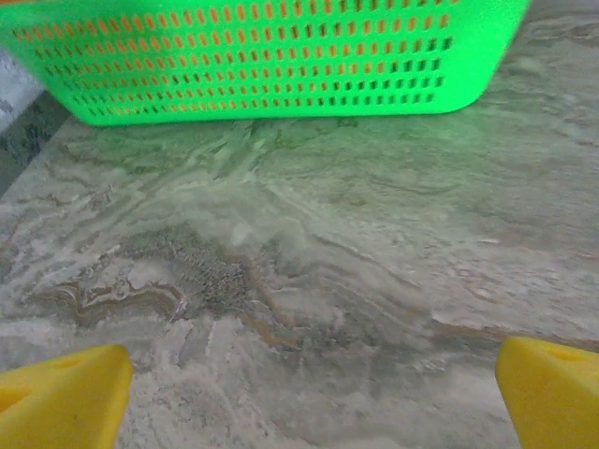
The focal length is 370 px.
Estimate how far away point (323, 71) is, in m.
0.208
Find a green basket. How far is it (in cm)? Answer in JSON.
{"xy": [124, 61], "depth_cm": 21.5}
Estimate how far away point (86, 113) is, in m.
0.265
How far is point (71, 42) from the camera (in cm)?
20.6
